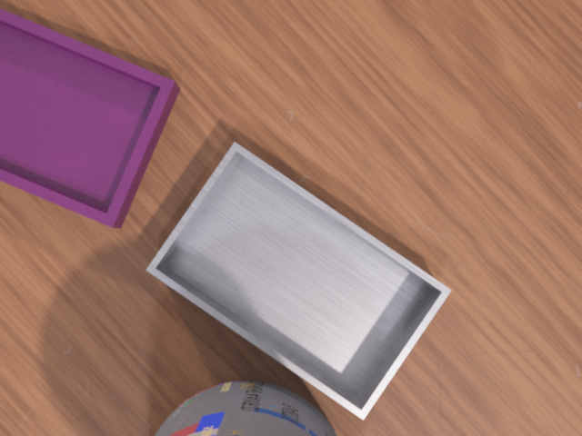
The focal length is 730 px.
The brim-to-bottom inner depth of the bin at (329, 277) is 20 millimetres.
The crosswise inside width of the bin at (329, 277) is 48 millimetres.
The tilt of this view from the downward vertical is 2°.
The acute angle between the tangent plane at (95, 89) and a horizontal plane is 0°.
